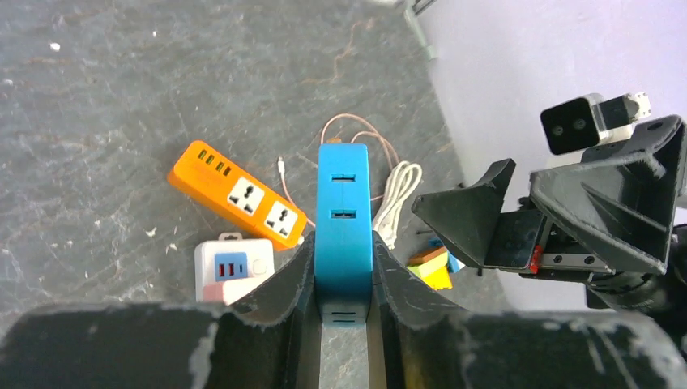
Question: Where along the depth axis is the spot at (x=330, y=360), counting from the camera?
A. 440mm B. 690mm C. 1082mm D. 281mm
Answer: A.

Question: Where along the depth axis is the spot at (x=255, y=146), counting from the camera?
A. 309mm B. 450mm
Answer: B.

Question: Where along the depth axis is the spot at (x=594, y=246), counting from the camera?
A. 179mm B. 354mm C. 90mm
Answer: A.

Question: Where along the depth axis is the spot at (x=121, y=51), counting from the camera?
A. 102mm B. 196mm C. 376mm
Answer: C.

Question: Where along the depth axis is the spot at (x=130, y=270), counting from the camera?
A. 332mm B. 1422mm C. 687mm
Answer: A.

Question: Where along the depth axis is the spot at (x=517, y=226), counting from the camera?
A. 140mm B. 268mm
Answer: B.

